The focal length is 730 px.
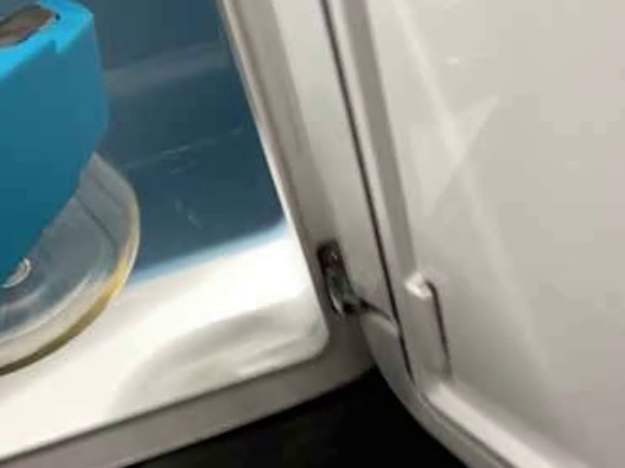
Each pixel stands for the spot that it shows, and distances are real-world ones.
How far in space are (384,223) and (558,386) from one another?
0.07 metres

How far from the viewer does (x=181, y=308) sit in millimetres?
352

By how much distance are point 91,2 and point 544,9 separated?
319 mm

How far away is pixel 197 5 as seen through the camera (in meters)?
0.41

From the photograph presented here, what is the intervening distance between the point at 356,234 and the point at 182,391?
109 millimetres

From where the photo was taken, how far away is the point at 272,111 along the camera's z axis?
25.0 centimetres

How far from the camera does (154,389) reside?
0.32 metres

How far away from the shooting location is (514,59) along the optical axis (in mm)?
157

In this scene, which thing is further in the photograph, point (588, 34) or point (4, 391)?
point (4, 391)

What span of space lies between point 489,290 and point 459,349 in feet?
0.13

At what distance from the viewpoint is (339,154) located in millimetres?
236

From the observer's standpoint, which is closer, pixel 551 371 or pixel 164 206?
pixel 551 371

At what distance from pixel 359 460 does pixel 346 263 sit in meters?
0.08

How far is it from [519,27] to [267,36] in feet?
0.34

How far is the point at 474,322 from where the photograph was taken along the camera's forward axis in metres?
0.23

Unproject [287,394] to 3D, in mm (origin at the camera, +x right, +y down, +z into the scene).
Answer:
(-11, 67, 316)

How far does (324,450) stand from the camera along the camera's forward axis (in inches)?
12.01

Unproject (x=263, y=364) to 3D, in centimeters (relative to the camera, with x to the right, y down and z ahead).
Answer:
(-2.0, 5.4, 30.9)

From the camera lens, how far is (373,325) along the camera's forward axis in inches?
10.93

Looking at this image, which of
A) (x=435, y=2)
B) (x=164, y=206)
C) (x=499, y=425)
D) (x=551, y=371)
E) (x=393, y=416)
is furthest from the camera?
(x=164, y=206)

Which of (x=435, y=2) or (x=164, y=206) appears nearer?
(x=435, y=2)

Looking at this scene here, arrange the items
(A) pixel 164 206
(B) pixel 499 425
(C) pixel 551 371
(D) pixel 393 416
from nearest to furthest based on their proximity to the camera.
1. (C) pixel 551 371
2. (B) pixel 499 425
3. (D) pixel 393 416
4. (A) pixel 164 206

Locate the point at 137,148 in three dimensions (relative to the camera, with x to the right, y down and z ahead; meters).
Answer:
(-0.110, -0.053, 0.455)
